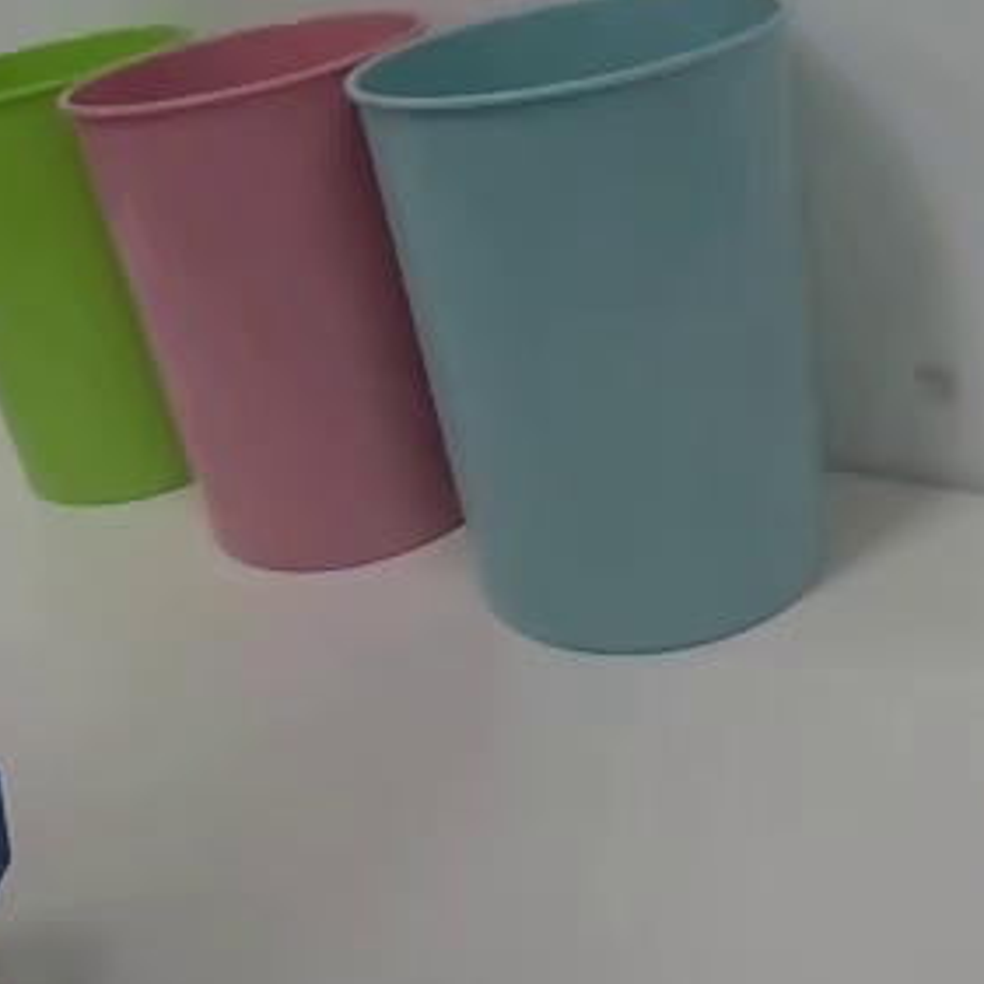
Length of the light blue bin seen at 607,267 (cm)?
26.5
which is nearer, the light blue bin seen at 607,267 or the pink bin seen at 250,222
light blue bin
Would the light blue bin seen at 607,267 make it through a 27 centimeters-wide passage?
yes
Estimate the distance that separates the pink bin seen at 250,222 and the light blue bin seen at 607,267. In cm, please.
17.0
